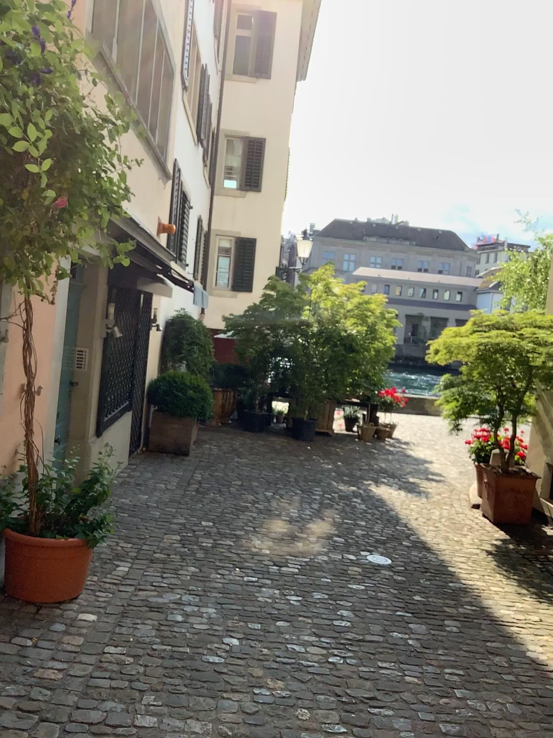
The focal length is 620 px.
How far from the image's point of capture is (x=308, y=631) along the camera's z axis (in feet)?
10.8

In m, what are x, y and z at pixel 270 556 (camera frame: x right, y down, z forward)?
(-0.05, 1.40, 4.56)

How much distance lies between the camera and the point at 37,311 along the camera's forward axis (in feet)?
12.1

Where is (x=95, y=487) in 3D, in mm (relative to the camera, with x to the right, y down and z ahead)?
(-1058, 696, 3574)

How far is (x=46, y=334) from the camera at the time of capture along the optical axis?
386 centimetres

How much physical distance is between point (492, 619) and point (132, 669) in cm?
224

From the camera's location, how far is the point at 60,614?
10.4 ft

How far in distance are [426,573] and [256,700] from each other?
7.60 ft

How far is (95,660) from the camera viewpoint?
8.99 ft

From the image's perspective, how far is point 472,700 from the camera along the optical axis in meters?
2.80

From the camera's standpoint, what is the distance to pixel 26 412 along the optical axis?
11.8 feet

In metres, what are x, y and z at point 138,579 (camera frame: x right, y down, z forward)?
(-0.85, 1.30, 3.76)

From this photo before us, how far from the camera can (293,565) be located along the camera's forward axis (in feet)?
14.5

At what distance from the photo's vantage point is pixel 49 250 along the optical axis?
107 inches
